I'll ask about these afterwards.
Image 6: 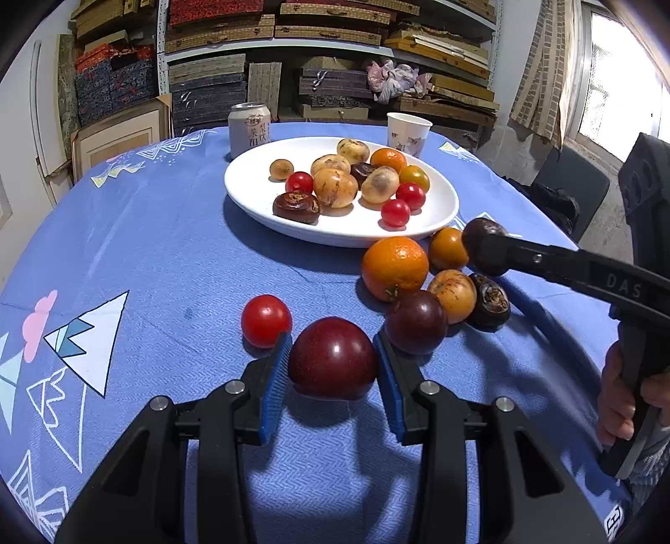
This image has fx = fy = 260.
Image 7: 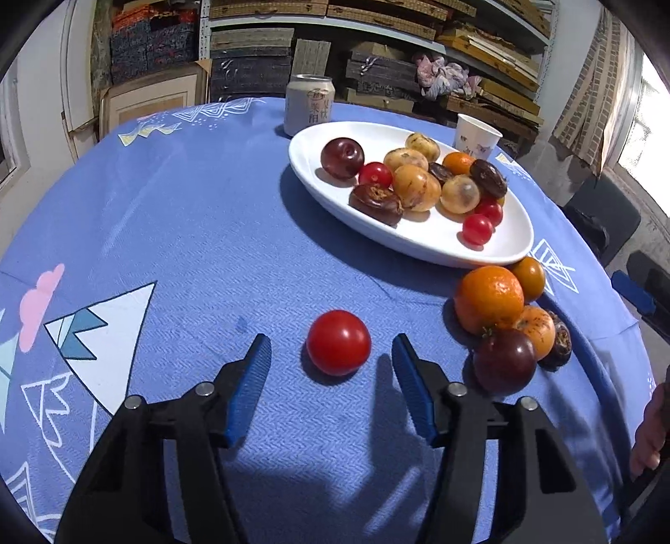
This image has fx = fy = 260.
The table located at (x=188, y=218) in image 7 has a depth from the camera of 18.2 cm.
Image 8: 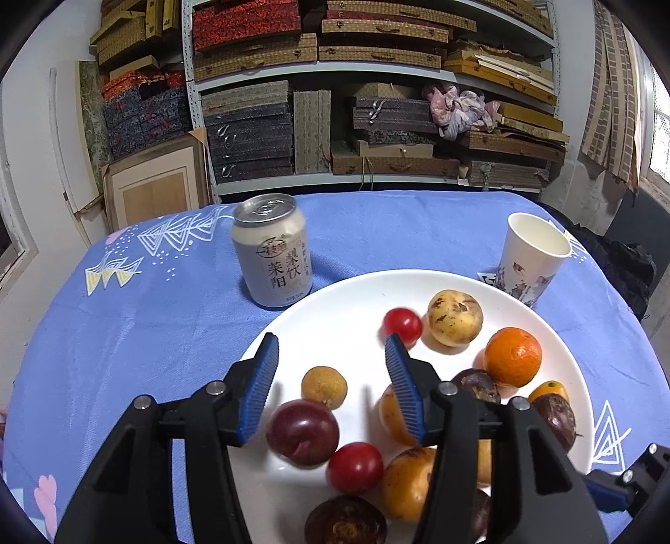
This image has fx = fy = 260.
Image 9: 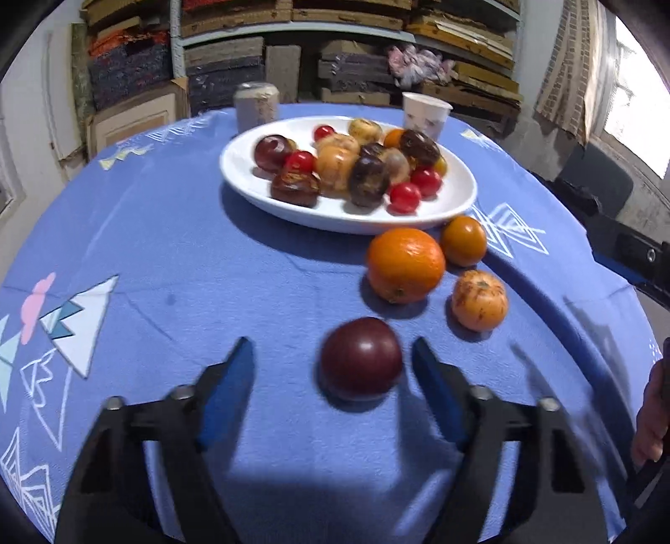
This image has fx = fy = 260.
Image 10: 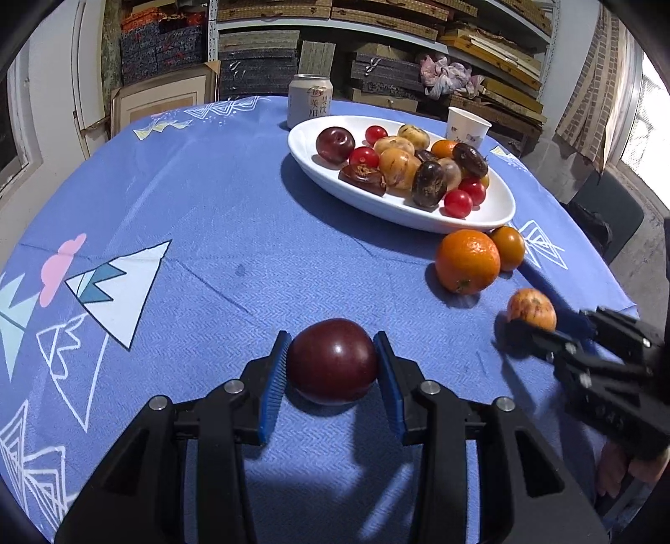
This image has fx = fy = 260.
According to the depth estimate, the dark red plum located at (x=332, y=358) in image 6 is 9.6 cm from the camera.
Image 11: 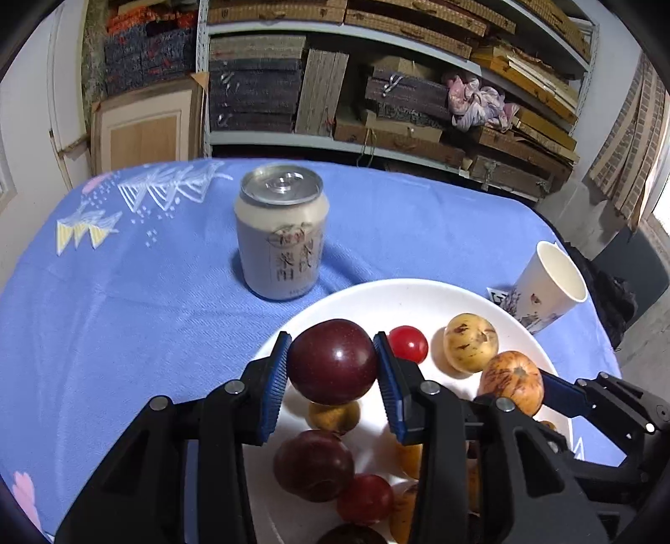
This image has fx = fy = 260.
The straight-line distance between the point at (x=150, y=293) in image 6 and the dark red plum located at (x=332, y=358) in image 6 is 16.0 cm.
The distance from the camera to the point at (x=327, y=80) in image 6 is 102.3 cm.
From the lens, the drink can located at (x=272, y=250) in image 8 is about 19.3 cm away.
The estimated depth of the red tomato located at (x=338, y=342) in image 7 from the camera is 10.6 cm.
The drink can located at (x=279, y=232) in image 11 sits 15.0 cm from the camera.
